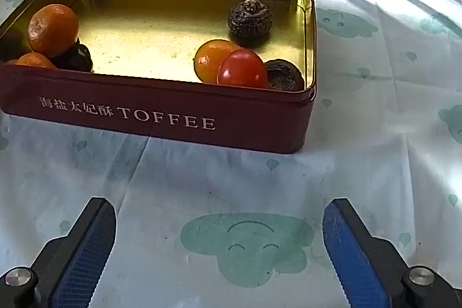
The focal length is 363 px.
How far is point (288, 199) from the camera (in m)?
0.199
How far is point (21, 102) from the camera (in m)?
0.233
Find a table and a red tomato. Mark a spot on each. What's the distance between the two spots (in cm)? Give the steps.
Table: pixel (456, 181), depth ≈ 19.9 cm
Red tomato: pixel (241, 69), depth ≈ 20.7 cm
Offset in the image plane ≈ 16.1 cm
Depth offset = 20.7 − 19.9 = 0.8 cm
Straight-line distance = √(offset in the image plane² + depth offset²) = √(16.1² + 0.8²) = 16.1 cm
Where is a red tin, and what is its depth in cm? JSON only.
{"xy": [162, 116], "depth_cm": 21.3}
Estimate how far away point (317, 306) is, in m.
0.157
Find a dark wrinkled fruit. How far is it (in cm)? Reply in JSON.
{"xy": [284, 75], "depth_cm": 22.4}
